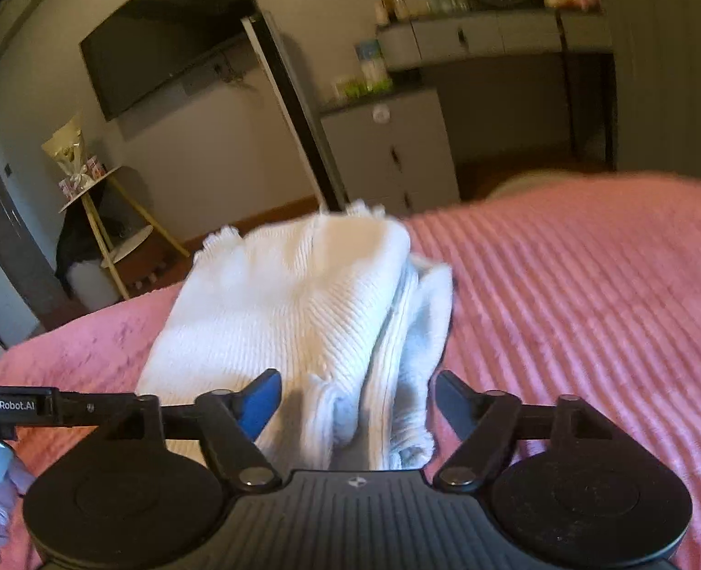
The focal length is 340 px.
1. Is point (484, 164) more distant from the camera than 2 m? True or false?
False
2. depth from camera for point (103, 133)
1.42 m.
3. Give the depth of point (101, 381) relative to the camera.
Maybe 0.30 m.
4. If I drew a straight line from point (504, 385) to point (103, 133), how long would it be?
Roughly 2.17 m.
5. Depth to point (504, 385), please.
0.17 m, roughly.
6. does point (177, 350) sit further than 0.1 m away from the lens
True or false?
True
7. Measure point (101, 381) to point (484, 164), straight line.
Estimated: 1.64 m.
